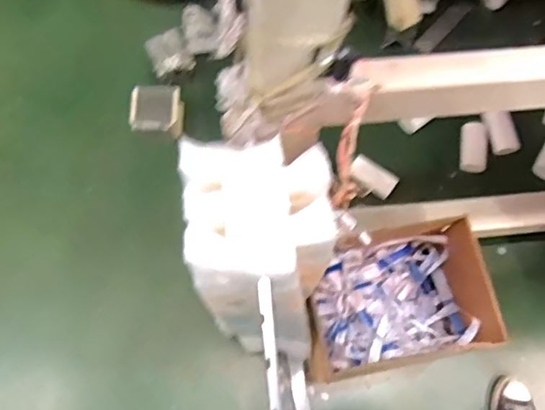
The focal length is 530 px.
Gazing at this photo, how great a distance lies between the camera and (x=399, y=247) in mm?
1189

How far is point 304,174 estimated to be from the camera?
62.2 cm

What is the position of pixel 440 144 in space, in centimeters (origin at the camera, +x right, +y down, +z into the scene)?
(46.8, -16.8, 147.3)

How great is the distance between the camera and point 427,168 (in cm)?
146.1

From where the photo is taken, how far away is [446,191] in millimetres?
1473

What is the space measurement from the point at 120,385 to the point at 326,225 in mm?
999

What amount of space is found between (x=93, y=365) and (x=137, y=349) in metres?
0.12

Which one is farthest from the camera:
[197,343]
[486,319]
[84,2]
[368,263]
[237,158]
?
[84,2]

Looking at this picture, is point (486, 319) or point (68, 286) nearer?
point (486, 319)

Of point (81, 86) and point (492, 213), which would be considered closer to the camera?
point (492, 213)

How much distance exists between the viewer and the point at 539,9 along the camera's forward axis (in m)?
1.69

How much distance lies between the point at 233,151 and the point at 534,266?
115.2 centimetres

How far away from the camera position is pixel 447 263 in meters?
1.17

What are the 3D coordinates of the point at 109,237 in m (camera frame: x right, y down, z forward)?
(-0.457, 0.090, 1.477)

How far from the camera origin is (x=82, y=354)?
55.29 inches

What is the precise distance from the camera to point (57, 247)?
1.47m

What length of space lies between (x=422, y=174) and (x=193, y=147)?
991 millimetres

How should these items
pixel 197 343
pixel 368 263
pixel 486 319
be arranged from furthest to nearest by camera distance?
pixel 197 343
pixel 368 263
pixel 486 319

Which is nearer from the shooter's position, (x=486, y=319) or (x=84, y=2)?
(x=486, y=319)

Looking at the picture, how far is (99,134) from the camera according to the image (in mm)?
1514

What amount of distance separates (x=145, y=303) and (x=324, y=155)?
3.122ft

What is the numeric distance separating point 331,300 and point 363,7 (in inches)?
36.63

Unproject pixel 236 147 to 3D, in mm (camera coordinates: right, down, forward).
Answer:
(-42, -68, 628)
